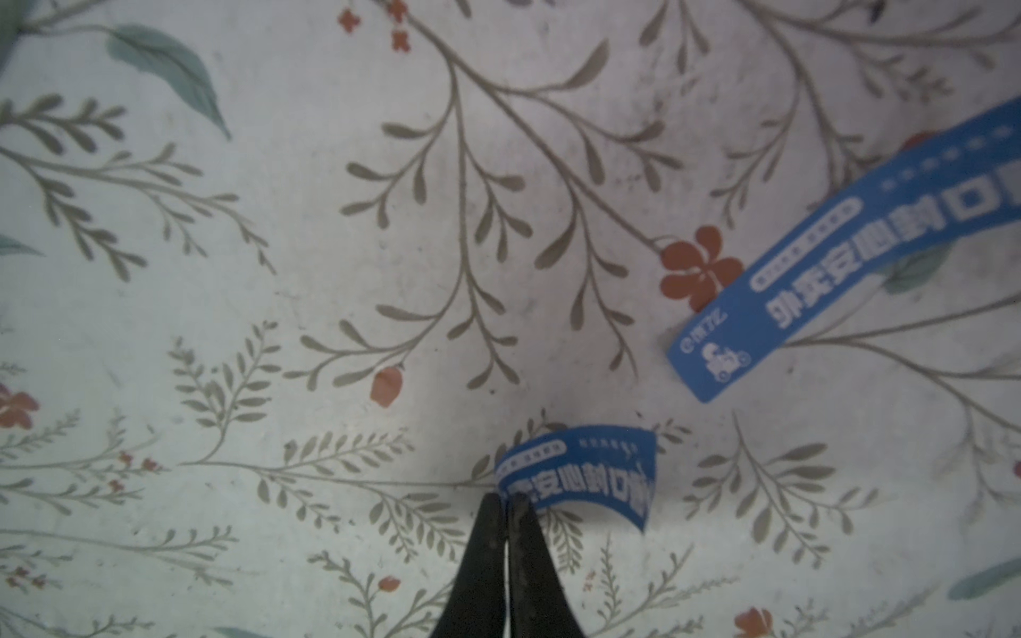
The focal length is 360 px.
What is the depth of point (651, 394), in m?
0.091
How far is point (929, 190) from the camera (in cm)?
7.4
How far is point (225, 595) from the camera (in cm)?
11.0
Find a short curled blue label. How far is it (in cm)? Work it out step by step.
Pixel: (586, 475)
Edge pixels: (506, 453), (655, 482)
Apparent size = √((655 - 506)² + (482 - 453)²) = 152 px
True size ≈ 4.1 cm
Depth = focal length × true size / apparent size = 360 × 4.1 / 152 = 9.7 cm
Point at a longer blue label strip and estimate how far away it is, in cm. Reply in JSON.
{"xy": [862, 260], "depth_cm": 8.2}
